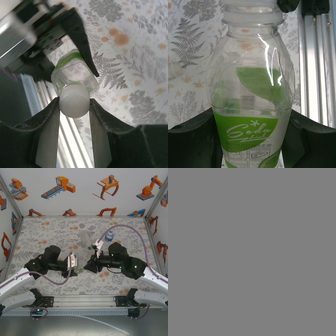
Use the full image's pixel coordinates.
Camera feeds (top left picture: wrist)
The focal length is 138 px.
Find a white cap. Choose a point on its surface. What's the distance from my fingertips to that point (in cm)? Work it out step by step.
Where the fingertips would meet: pixel (75, 101), depth ≈ 14.9 cm
White cap: pixel (74, 99), depth ≈ 13.2 cm
Forward = object depth - fingertip depth = 13.2 - 14.9 = -1.7 cm
Right of the fingertips ≈ -0.1 cm
Down from the fingertips ≈ -0.4 cm
Straight-line distance = sqrt(forward^2 + right^2 + down^2) = sqrt((-1.7)^2 + (-0.1)^2 + (-0.4)^2) = 1.7 cm
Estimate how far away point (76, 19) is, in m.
0.14
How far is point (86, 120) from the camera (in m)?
0.41
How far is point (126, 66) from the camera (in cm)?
42.1
